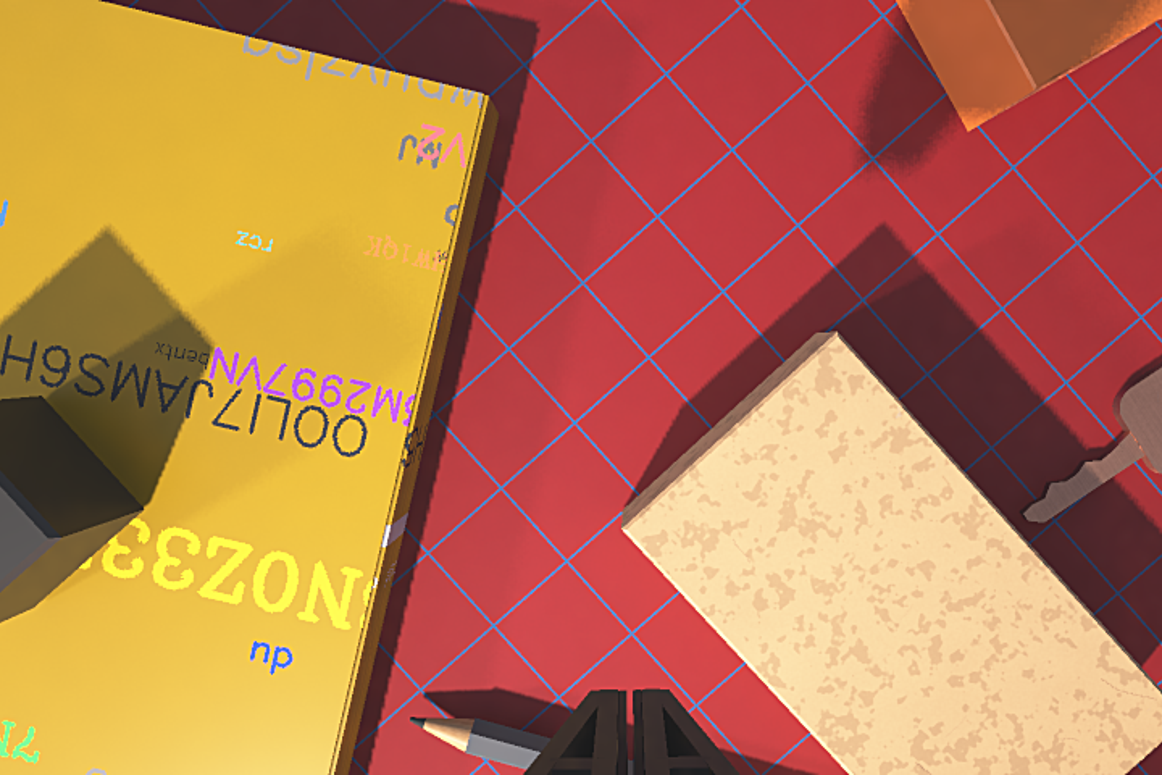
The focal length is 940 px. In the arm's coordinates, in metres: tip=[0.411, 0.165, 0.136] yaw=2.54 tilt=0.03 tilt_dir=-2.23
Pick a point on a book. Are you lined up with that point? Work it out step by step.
Book: pixel (202, 368)
Spot straight below the gripper: (628, 576)
Gap right in the picture ≈ -0.096 m
Gap up in the picture ≈ 0.053 m
Picture right, in the arm's axes = (cos(yaw), sin(yaw)) = (cos(2.54), sin(2.54)) = (-0.824, 0.566)
Picture up, in the arm's axes = (-sin(yaw), cos(yaw)) = (-0.566, -0.824)
Move = gap right × picture right + gap up × picture up = -0.096 × (-0.824, 0.566) + 0.053 × (-0.566, -0.824) = (0.049, -0.098) m
Target = tip + move = (0.411, 0.165) + (0.049, -0.098) = (0.460, 0.067) m
Length of the move = √(0.049² + (-0.098)²) = 0.110 m
Lined up (within 0.02 m)? 0.110 ≥ 0.02, so no
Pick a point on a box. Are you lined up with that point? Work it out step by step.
Box: pixel (890, 588)
Spot straight below the gripper: (628, 576)
Gap right in the picture ≈ 0.058 m
Gap up in the picture ≈ 0.004 m
Picture right, in the arm's axes = (cos(yaw), sin(yaw)) = (cos(2.54), sin(2.54)) = (-0.824, 0.566)
Picture up, in the arm's axes = (-sin(yaw), cos(yaw)) = (-0.566, -0.824)
Move = gap right × picture right + gap up × picture up = 0.058 × (-0.824, 0.566) + 0.004 × (-0.566, -0.824) = (-0.050, 0.030) m
Target = tip + move = (0.411, 0.165) + (-0.050, 0.030) = (0.361, 0.195) m
Length of the move = √((-0.050)² + 0.030²) = 0.058 m
Lined up (within 0.02 m)? 0.058 ≥ 0.02, so no
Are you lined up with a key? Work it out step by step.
Key: pixel (1153, 430)
Spot straight below the gripper: (628, 576)
Gap right in the picture ≈ 0.128 m
Gap up in the picture ≈ 0.037 m
Picture right, in the arm's axes = (cos(yaw), sin(yaw)) = (cos(2.54), sin(2.54)) = (-0.824, 0.566)
Picture up, in the arm's axes = (-sin(yaw), cos(yaw)) = (-0.566, -0.824)
Move = gap right × picture right + gap up × picture up = 0.128 × (-0.824, 0.566) + 0.037 × (-0.566, -0.824) = (-0.126, 0.042) m
Target = tip + move = (0.411, 0.165) + (-0.126, 0.042) = (0.285, 0.207) m
Length of the move = √((-0.126)² + 0.042²) = 0.133 m
Lined up (within 0.02 m)? 0.133 ≥ 0.02, so no
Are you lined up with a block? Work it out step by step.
Block: pixel (21, 509)
Spot straight below the gripper: (628, 576)
Gap right in the picture ≈ -0.115 m
Gap up in the picture ≈ 0.026 m
Picture right, in the arm's axes = (cos(yaw), sin(yaw)) = (cos(2.54), sin(2.54)) = (-0.824, 0.566)
Picture up, in the arm's axes = (-sin(yaw), cos(yaw)) = (-0.566, -0.824)
Move = gap right × picture right + gap up × picture up = -0.115 × (-0.824, 0.566) + 0.026 × (-0.566, -0.824) = (0.080, -0.087) m
Target = tip + move = (0.411, 0.165) + (0.080, -0.087) = (0.491, 0.078) m
Length of the move = √(0.080² + (-0.087)²) = 0.118 m
Lined up (within 0.02 m)? 0.118 ≥ 0.02, so no
